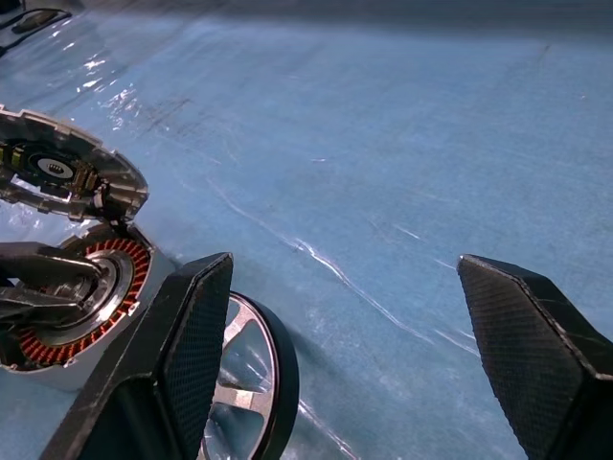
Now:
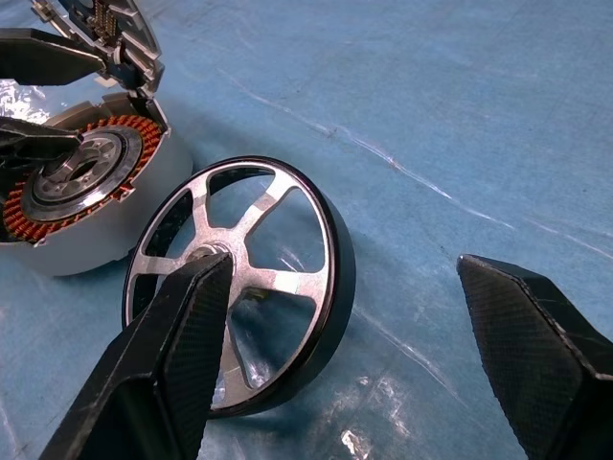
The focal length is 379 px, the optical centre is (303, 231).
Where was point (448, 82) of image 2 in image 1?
[390, 204]
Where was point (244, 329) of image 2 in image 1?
[218, 427]
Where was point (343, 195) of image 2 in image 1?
[302, 306]
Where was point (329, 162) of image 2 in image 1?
[293, 275]
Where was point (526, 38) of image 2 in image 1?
[453, 165]
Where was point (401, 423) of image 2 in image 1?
out of view
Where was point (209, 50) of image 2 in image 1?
[200, 160]
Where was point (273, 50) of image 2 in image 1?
[253, 164]
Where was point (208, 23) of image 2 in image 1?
[200, 133]
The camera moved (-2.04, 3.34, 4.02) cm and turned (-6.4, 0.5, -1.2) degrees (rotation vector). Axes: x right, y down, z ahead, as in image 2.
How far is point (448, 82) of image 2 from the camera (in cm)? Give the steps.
Match in image 1: (390, 204)
Lens distortion: small
Corrected for the turn = (390, 204) rotated by (6.4, -0.5, 1.2) degrees = (389, 163)
Disparity in y = 163 - 82 = 81 px
Pixels from centre = 163 - 231 = -68 px
Depth = (focal length * move down - pixels from centre * move ahead) / disparity = (379 * 3.34 - (-68) * 4.02) / 81 = (1265.86 - (-273.36)) / 81 = 1539.22 / 81 = 19.0 cm
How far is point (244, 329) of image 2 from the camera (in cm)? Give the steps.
Match in image 1: (218, 427)
Lens distortion: small
Corrected for the turn = (218, 427) rotated by (6.4, -0.5, 1.2) degrees = (215, 375)
Disparity in y = 375 - 329 = 46 px
Pixels from centre = 375 - 231 = 144 px
Depth = (focal length * move down - pixels from centre * move ahead) / disparity = (379 * 3.34 - 144 * 4.02) / 46 = (1265.86 - 578.88) / 46 = 686.98 / 46 = 14.9 cm
